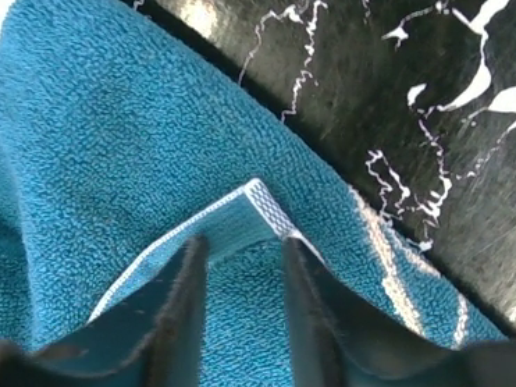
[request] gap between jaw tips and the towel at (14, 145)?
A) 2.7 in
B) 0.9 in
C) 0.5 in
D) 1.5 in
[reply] A
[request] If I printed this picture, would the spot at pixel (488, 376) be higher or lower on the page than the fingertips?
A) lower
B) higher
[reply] A
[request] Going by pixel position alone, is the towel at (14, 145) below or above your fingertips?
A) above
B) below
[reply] A
